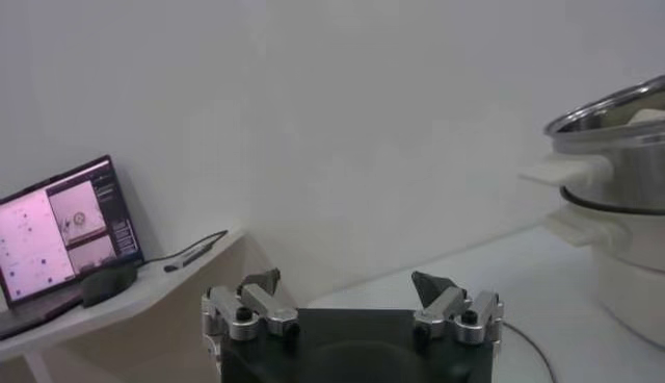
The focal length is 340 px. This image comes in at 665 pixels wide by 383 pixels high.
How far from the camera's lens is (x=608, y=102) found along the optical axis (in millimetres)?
406

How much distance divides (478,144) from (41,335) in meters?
0.761

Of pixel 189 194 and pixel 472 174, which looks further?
pixel 189 194

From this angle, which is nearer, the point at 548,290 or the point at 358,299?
the point at 548,290

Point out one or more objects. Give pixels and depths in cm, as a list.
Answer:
- laptop [65,228]: 78.8 cm

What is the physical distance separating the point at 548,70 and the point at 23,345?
36.92 inches

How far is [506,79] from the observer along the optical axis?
24.74 inches

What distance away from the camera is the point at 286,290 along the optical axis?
2.487 feet

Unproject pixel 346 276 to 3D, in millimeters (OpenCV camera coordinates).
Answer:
(27, 177, 731)

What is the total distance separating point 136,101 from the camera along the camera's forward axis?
743mm

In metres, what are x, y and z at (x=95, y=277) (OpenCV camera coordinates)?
(-0.384, 0.135, 0.543)

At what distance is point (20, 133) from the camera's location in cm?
80.3

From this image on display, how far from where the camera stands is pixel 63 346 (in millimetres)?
877

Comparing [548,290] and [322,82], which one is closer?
[548,290]

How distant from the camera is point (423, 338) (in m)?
0.148

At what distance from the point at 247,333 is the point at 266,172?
1.950 feet

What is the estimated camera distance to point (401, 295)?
610 millimetres

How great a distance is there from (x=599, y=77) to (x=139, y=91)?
0.908 m
